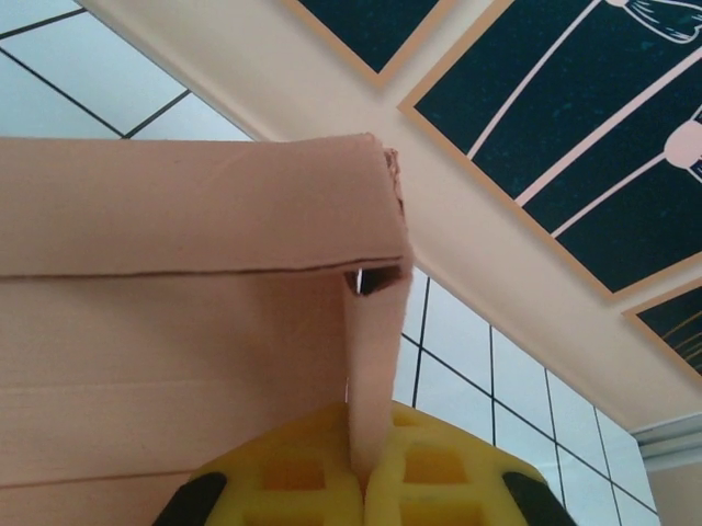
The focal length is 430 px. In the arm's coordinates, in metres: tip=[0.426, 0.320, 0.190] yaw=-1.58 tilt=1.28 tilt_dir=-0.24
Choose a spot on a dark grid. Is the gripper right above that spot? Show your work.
Dark grid: pixel (425, 307)
Spot straight below the gripper: below the picture
Gap right in the picture ≈ 0.214 m
Gap up in the picture ≈ 0.228 m
Picture right, in the arm's axes = (cos(yaw), sin(yaw)) = (cos(-1.58), sin(-1.58)) = (-0.009, -1.000)
Picture up, in the arm's axes = (-sin(yaw), cos(yaw)) = (1.000, -0.009)
Move = gap right · picture right + gap up · picture up = 0.214 · (-0.009, -1.000) + 0.228 · (1.000, -0.009) = (0.226, -0.216) m
Target = tip + move = (0.426, 0.320) + (0.226, -0.216) = (0.652, 0.104) m
Distance to move = √(0.226² + (-0.216)²) = 0.313 m
Lined up (within 0.02 m)? 0.313 ≥ 0.02, so no
